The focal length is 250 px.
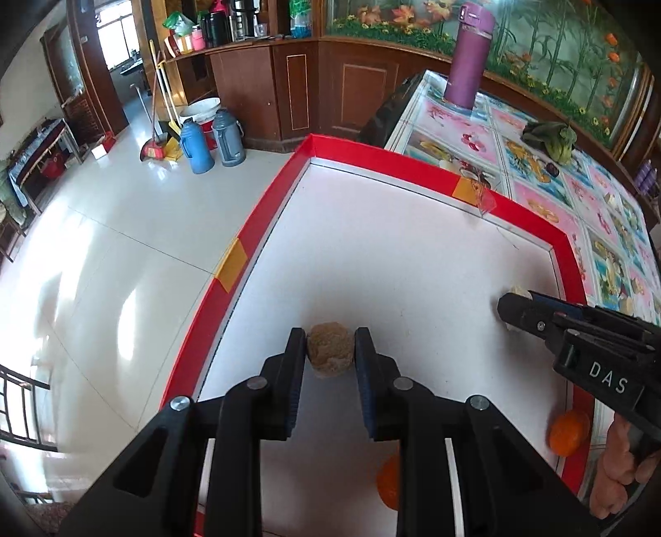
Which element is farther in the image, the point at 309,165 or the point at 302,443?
the point at 309,165

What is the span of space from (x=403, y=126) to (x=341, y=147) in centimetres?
13.1

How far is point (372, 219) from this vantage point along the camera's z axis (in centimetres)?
17.5

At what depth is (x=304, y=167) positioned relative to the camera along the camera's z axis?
186 millimetres

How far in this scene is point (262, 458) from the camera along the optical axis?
0.320 feet

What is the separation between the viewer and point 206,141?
1279 millimetres

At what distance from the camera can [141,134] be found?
182.2 cm

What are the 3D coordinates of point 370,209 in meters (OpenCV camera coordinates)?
(0.031, -0.046, 0.180)

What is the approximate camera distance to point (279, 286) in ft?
0.474

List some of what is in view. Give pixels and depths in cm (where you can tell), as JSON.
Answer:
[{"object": "rough tan round fruit", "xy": [331, 350], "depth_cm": 11.2}, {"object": "purple flask", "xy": [469, 54]}, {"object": "red-rimmed tray", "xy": [265, 231], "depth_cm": 15.3}]

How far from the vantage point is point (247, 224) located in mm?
132

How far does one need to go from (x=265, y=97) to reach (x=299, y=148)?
1.329m

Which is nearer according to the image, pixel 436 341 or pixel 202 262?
pixel 436 341

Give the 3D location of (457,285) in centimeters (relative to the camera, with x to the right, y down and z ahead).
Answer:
(8.7, 0.9, 15.4)

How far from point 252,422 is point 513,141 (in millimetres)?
490

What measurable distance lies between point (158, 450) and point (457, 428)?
0.290 ft

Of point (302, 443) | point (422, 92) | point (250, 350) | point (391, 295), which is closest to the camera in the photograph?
point (302, 443)

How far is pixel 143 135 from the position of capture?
5.909 ft
